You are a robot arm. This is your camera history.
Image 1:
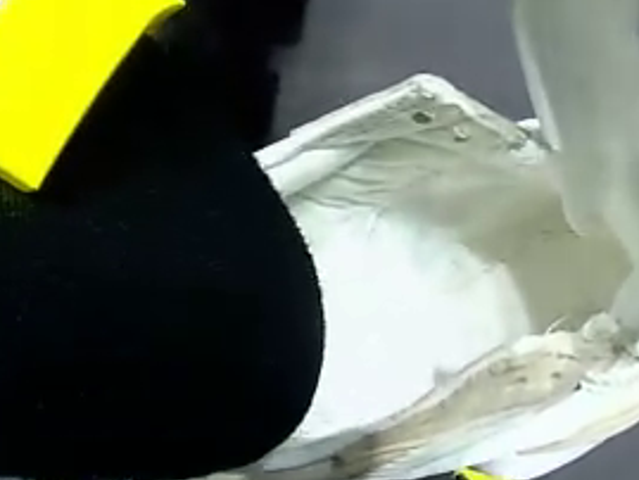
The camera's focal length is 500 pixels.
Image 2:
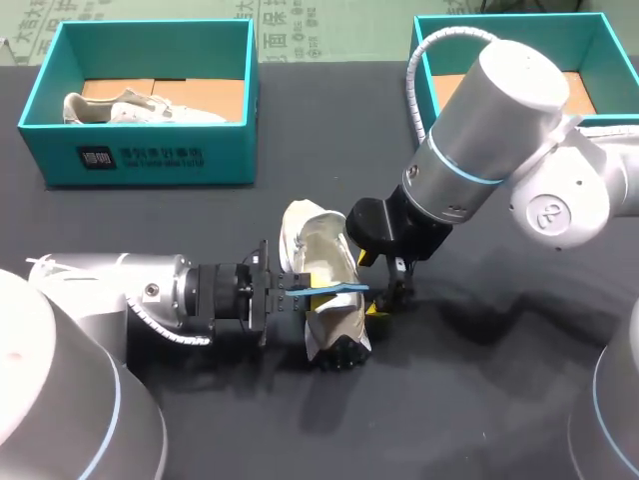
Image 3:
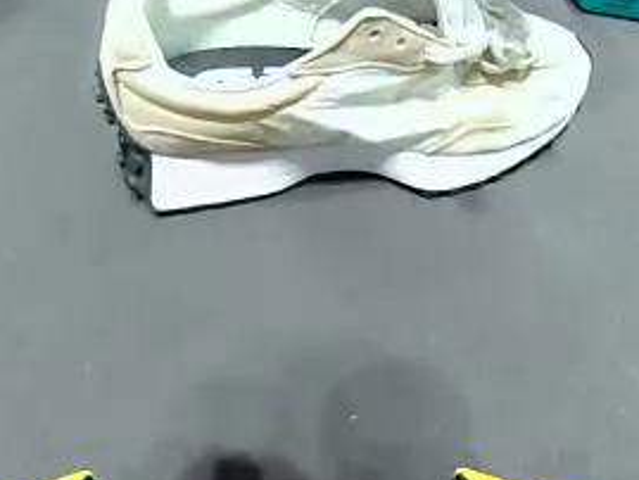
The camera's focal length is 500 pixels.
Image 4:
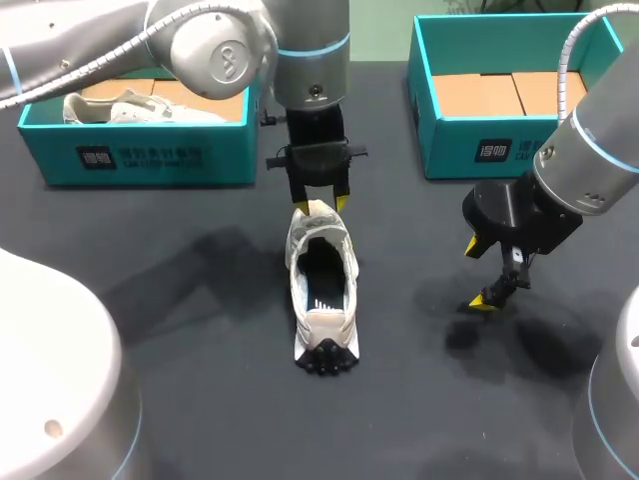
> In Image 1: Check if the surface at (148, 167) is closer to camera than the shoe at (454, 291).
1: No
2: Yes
2
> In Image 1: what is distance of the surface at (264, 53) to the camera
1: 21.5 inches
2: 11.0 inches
2
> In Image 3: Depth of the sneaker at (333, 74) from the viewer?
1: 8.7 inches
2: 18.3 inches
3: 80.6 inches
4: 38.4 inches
1
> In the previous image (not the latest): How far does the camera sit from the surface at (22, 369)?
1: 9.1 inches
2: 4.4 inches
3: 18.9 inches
1
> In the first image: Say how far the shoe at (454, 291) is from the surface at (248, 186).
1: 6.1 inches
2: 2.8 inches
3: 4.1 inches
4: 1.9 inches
3
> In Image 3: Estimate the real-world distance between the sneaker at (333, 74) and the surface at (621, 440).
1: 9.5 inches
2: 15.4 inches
1
